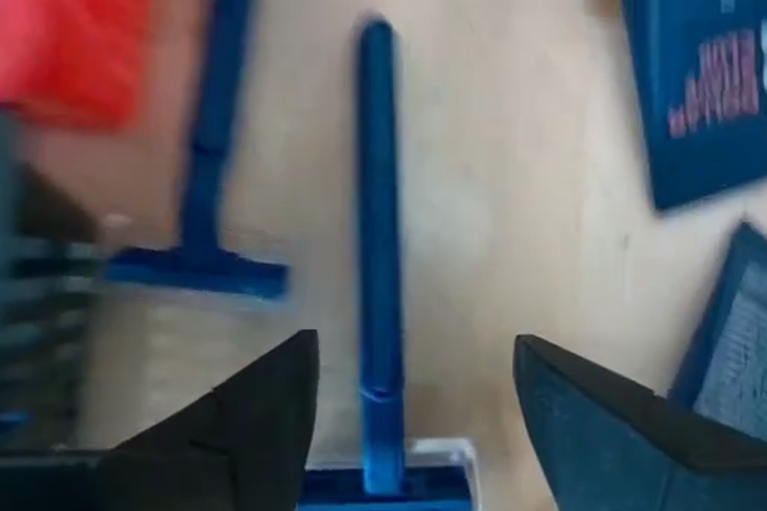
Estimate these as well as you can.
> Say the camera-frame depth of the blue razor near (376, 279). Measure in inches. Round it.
It's about 4 inches away.
